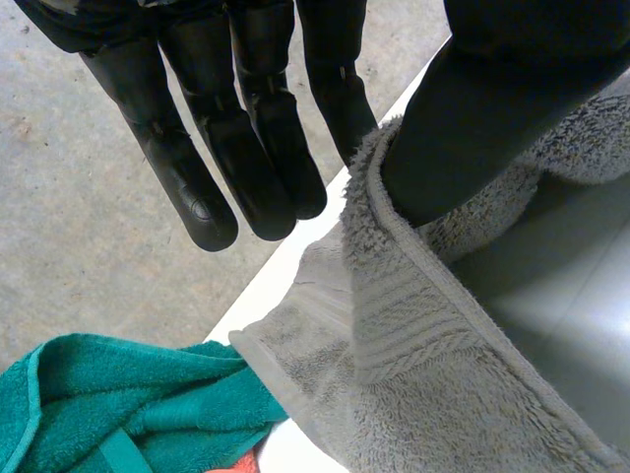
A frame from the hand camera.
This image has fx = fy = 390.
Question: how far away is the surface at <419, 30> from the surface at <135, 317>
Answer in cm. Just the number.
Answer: 73.1

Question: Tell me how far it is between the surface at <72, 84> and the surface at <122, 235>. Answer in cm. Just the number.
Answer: 23.5

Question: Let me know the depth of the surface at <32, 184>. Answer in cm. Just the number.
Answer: 56.8

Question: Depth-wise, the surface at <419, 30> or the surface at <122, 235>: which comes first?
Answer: surface at <122, 235>

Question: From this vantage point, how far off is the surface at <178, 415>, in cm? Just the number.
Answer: 28.6

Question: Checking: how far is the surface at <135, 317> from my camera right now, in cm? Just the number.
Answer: 62.9

